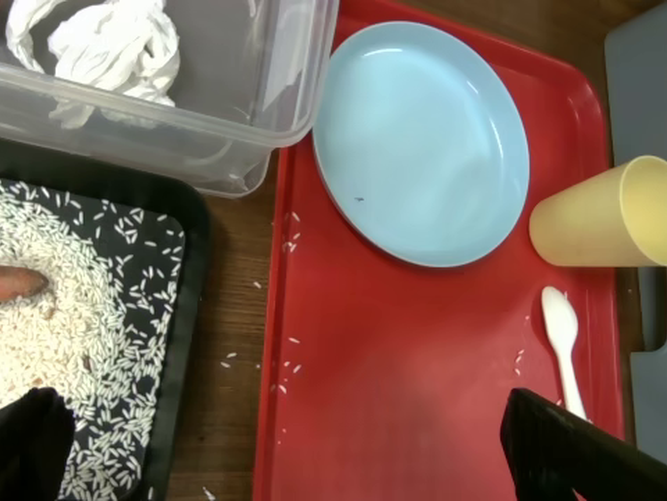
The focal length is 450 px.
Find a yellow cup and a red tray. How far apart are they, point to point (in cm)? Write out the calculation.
Yellow cup: at (617, 221), depth ≈ 28.5 cm
Red tray: at (412, 333), depth ≈ 31.9 cm
Offset in the image plane ≈ 14.5 cm
Depth offset = 31.9 - 28.5 = 3.4 cm
Total distance = sqrt(offset in the image plane^2 + depth offset^2) = sqrt(14.5^2 + 3.4^2) = 14.9 cm
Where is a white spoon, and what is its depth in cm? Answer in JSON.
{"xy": [562, 326], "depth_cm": 35.5}
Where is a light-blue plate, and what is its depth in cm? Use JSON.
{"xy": [420, 139], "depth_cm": 34.3}
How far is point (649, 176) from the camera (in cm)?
31.2
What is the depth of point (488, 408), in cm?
33.0
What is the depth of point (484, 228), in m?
0.340
